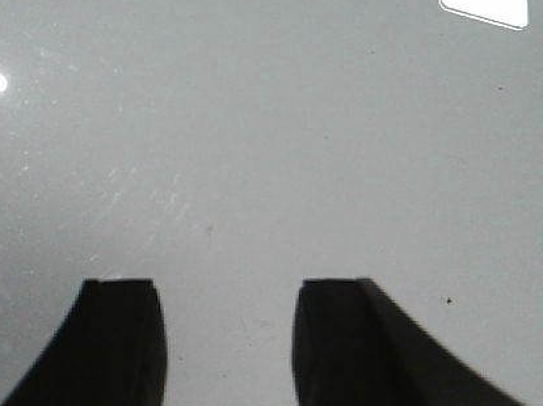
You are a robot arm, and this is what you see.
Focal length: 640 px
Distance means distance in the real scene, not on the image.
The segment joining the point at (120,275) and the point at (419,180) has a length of 0.20m.
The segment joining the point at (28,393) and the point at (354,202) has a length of 0.35m.
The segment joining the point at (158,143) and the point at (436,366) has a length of 0.32m.
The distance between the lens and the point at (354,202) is 0.42m.
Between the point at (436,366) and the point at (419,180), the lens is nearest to the point at (436,366).
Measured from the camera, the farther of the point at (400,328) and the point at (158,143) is the point at (158,143).
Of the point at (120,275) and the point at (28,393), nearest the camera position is the point at (28,393).
